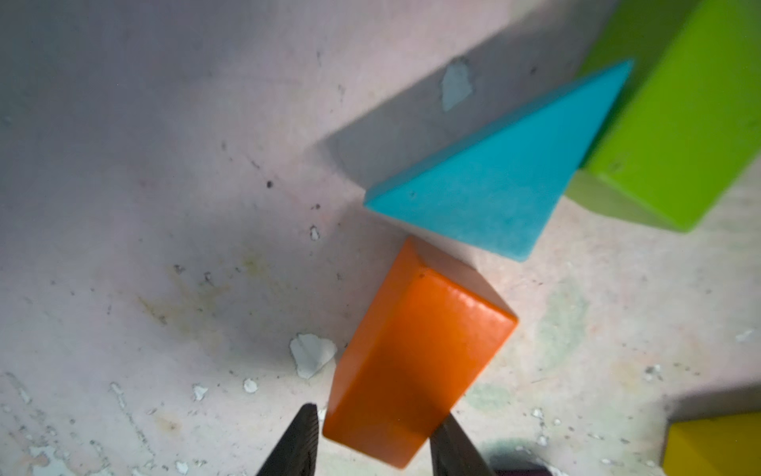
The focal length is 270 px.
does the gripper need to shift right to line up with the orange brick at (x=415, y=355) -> yes
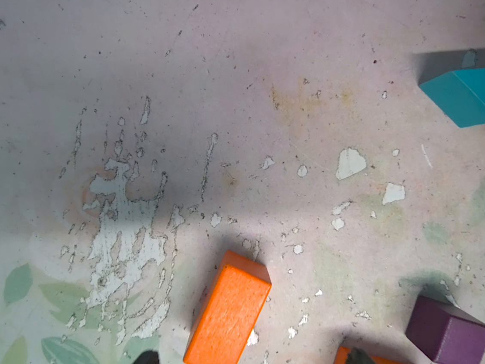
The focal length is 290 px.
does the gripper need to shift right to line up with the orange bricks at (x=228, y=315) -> no
